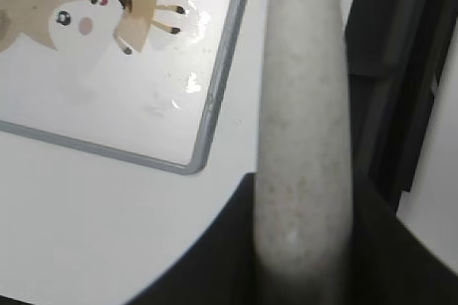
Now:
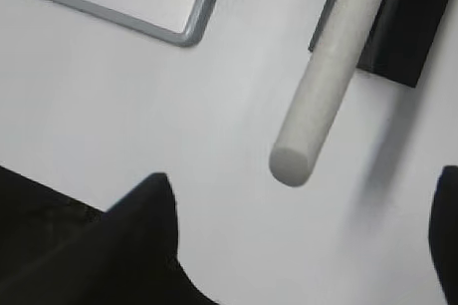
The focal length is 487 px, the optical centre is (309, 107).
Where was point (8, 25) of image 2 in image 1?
[8, 168]
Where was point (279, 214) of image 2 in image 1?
out of view
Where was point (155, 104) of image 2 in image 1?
[169, 230]
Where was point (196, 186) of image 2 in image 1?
hidden
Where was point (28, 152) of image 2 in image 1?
[50, 288]
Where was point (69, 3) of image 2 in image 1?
[69, 144]
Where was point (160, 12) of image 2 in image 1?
[163, 146]
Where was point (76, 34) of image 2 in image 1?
[80, 172]
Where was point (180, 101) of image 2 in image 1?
[193, 225]
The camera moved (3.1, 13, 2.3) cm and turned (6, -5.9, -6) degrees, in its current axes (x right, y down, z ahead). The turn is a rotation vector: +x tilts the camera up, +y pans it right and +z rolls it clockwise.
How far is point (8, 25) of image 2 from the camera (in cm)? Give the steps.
Same point in image 1: (8, 168)
Lens distortion: small
Corrected for the turn = (8, 168) rotated by (-6, 5.9, 6) degrees = (63, 187)
Shift in y = 187 - 25 = 162 px
Pixels from centre = 187 - 107 = 80 px
Depth = (focal length * move down - pixels from centre * move ahead) / shift = (487 * 13 - 80 * 2.3) / 162 = (6331 - 184) / 162 = 6147 / 162 = 37.9 cm
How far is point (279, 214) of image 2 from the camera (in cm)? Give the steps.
Same point in image 1: out of view, so can't triangulate
Depth by eye ~ 34.4 cm
